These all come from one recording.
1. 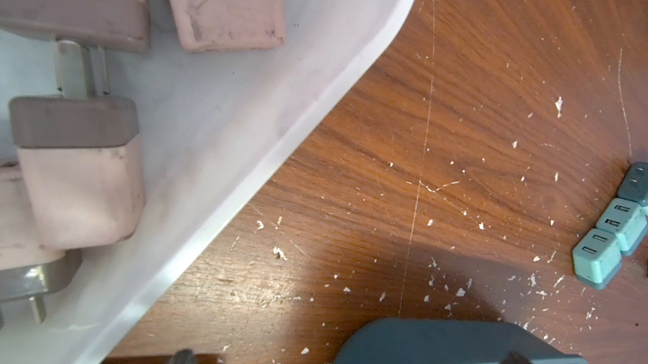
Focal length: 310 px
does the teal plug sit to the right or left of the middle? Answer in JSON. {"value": "right"}
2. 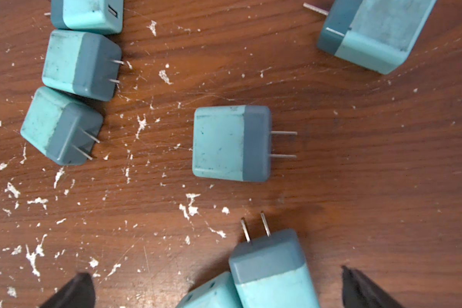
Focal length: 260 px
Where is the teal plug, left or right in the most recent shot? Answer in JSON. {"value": "left"}
